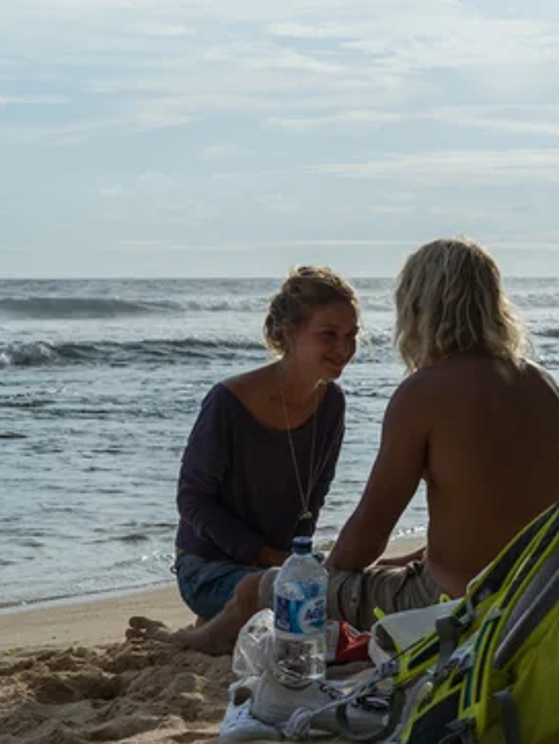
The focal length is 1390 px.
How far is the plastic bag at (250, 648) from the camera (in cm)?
425.8
